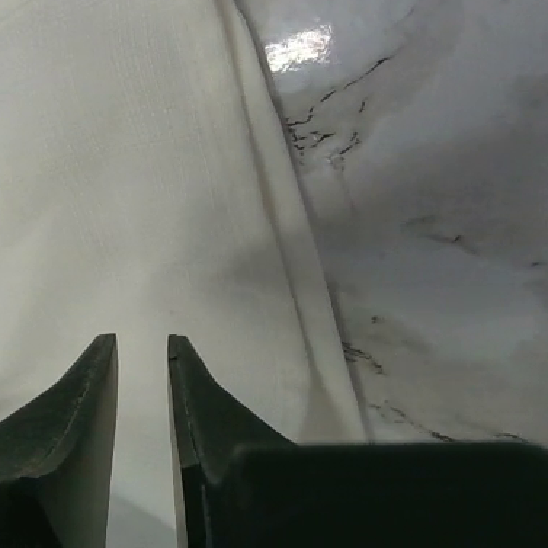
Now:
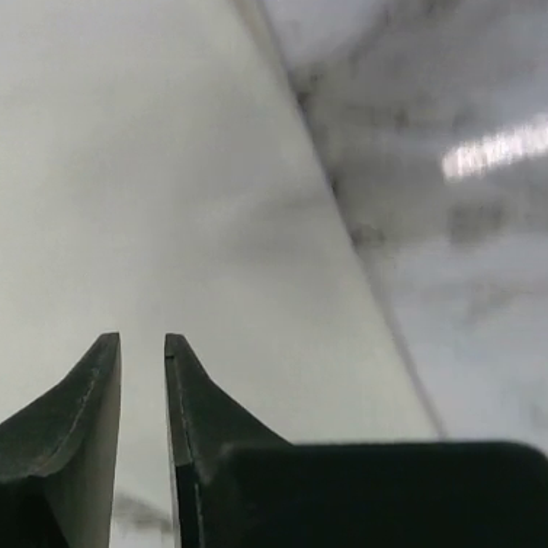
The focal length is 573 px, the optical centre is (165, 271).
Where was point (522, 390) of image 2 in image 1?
out of view
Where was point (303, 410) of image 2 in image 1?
out of view
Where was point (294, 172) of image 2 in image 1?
hidden
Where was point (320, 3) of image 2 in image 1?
hidden
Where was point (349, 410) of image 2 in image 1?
out of view
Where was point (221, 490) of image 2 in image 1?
on the gripper
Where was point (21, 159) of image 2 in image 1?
hidden
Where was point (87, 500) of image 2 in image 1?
on the gripper
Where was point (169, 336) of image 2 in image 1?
on the gripper
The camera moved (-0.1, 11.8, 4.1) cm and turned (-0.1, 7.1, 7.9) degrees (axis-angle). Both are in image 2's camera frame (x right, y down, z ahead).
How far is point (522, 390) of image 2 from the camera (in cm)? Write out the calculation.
Match in image 1: out of view, so can't triangulate
Depth by eye ≈ 17.8 cm
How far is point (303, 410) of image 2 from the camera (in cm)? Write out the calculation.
Match in image 1: out of view, so can't triangulate
Depth by eye ≈ 20.9 cm
